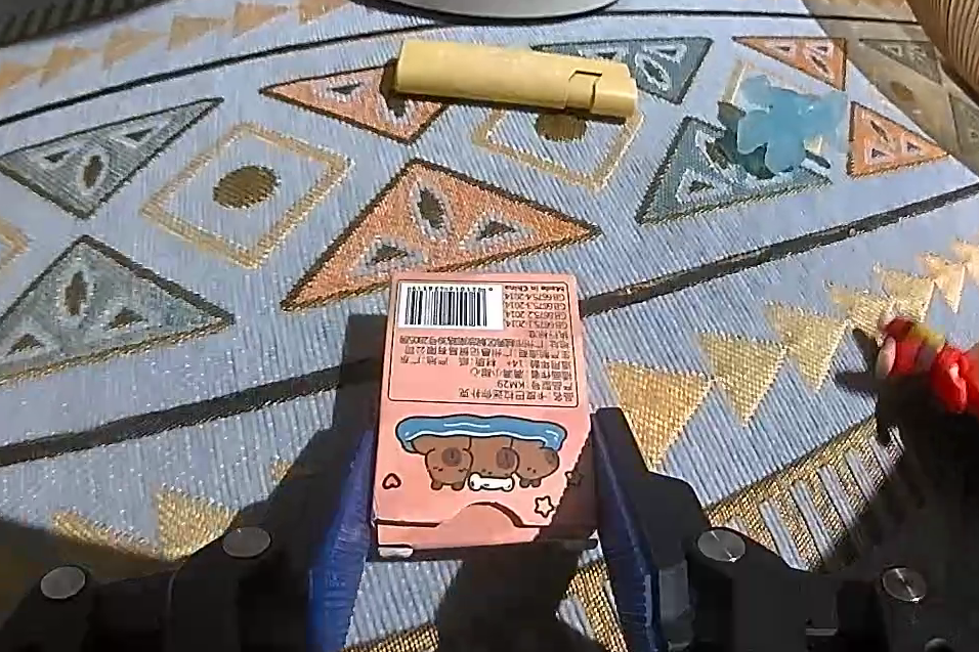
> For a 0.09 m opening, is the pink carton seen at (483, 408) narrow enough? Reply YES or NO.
YES
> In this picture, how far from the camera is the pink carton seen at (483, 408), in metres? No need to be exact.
0.11
